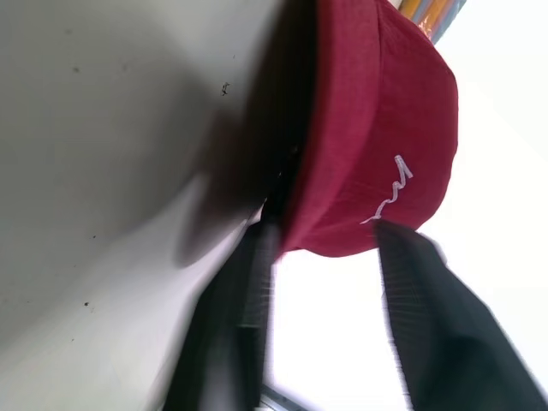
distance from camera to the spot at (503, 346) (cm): 6
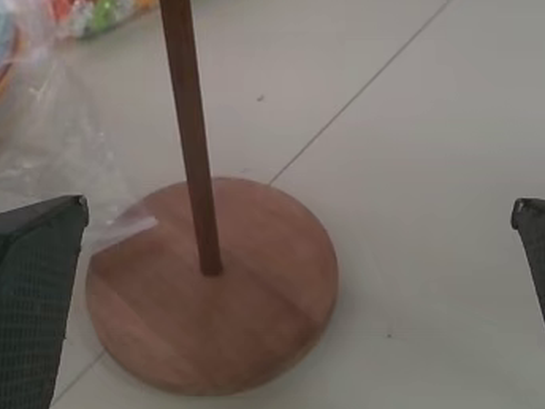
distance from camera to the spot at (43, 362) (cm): 8
